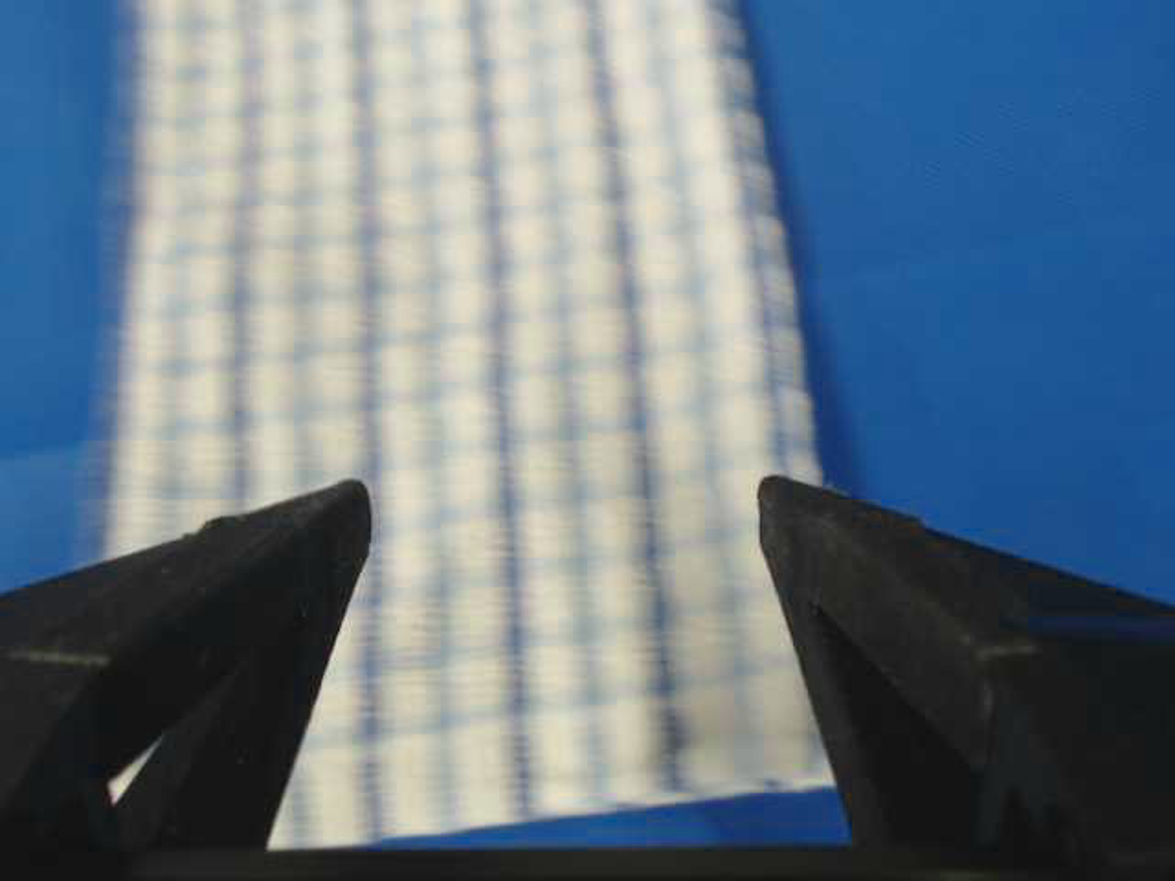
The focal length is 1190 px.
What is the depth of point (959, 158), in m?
0.241
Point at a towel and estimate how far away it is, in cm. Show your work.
Position in the image: (461, 423)
Edge pixels: (117, 426), (812, 409)
Span in the image = √((812 − 117)² + (426 − 409)²) = 695 px
Physical span ≈ 13.8 cm
Distance = focal length × physical span ÷ span in the image = 1190 × 13.8 ÷ 695 = 23.6 cm
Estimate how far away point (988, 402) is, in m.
0.221
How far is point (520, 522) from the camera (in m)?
0.222
